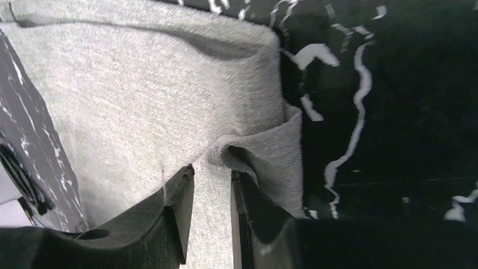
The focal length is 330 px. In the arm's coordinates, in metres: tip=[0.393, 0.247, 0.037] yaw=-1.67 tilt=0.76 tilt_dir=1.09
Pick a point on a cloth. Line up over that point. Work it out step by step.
Cloth: pixel (153, 73)
Going straight down, the gripper lands at: (222, 164)
Gap right in the image: about -0.051 m
Gap up in the image: about 0.028 m
Image right, in the arm's axes = (cos(yaw), sin(yaw)) = (cos(-1.67), sin(-1.67)) = (-0.099, -0.995)
Image up, in the arm's axes = (-sin(yaw), cos(yaw)) = (0.995, -0.099)
Move = gap right * image right + gap up * image up = -0.051 * (-0.099, -0.995) + 0.028 * (0.995, -0.099) = (0.033, 0.048) m
New position = tip + move = (0.393, 0.247) + (0.033, 0.048) = (0.426, 0.295) m
Length of the move = sqrt(0.033^2 + 0.048^2) = 0.058 m
Lined up before moving (within 0.02 m)? 0.058 >= 0.02, so no
